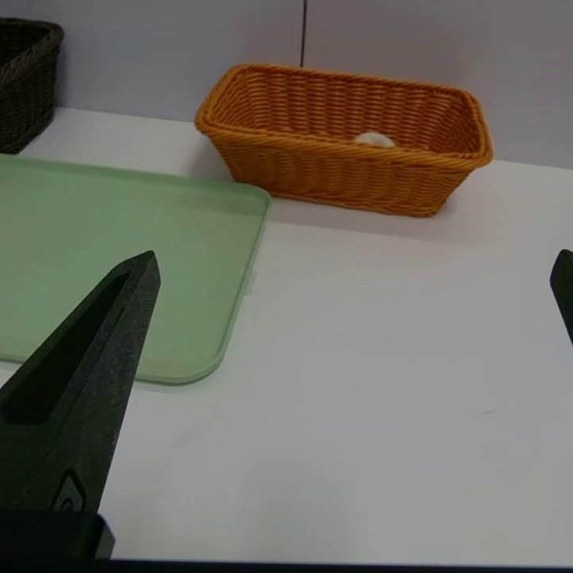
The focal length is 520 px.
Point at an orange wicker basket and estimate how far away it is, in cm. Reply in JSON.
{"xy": [282, 118], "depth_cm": 64.5}
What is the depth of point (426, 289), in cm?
46.6
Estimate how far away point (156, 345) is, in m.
0.39
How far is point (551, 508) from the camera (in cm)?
31.9
